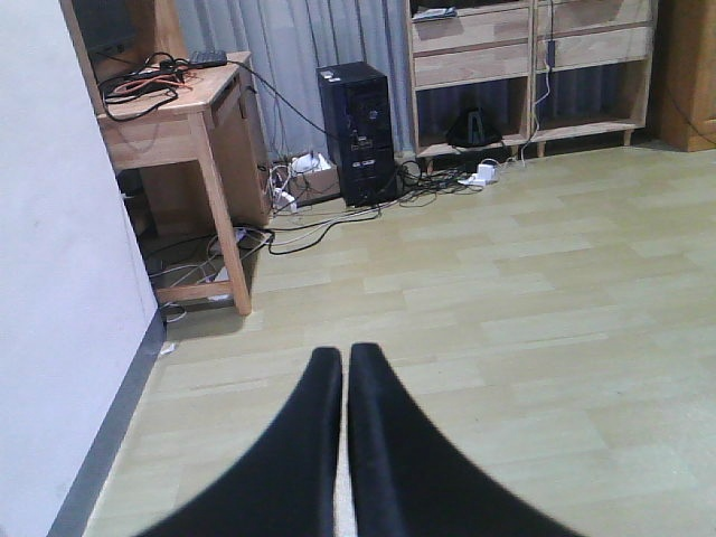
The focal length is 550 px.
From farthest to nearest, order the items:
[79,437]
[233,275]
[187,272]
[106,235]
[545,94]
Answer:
1. [545,94]
2. [187,272]
3. [233,275]
4. [106,235]
5. [79,437]

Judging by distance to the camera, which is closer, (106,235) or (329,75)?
(106,235)

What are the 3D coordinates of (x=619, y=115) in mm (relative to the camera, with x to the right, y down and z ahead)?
(1485, -709, 3028)

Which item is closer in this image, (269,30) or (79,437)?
(79,437)

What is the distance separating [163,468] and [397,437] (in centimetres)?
142.1

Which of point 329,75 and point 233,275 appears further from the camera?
point 329,75

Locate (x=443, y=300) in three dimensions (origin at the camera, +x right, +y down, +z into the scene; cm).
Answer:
(32.6, 17.8, 183.4)

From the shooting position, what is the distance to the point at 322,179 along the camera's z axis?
8.917 ft

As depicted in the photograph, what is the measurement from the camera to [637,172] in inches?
102.21

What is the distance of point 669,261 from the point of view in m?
1.881

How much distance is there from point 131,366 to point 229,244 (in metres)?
0.467

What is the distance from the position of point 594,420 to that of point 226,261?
1.149m

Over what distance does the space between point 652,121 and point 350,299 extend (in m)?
2.117

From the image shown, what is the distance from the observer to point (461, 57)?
267.1cm

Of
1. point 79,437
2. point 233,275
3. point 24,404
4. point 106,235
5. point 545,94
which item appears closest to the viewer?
point 24,404

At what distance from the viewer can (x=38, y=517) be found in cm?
106.4

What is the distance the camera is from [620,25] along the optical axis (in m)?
2.637

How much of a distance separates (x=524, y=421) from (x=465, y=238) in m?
0.996

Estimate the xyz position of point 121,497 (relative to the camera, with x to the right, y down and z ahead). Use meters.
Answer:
(-0.508, 0.571, 1.277)

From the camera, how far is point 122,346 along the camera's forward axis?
1.518m

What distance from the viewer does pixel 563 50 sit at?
2.673 m

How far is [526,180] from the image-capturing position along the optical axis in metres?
2.678

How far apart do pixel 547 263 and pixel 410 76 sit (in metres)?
1.242
